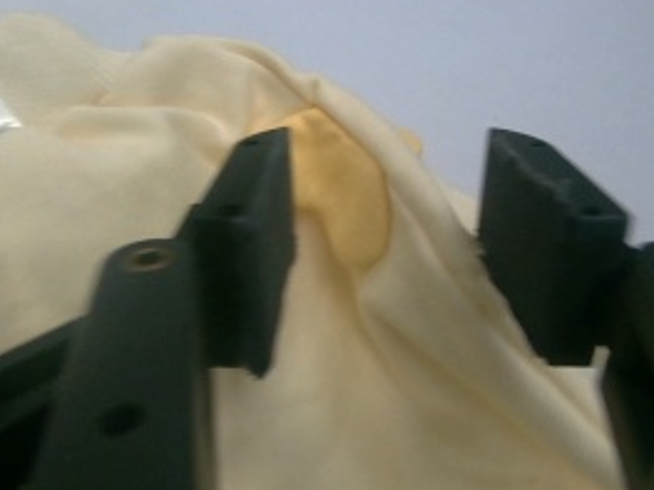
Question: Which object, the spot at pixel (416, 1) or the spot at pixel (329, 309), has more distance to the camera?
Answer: spot at pixel (416, 1)

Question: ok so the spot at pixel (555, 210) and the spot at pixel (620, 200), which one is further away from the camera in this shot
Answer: spot at pixel (620, 200)

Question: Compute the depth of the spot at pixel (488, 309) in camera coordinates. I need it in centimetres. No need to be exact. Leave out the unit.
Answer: 11

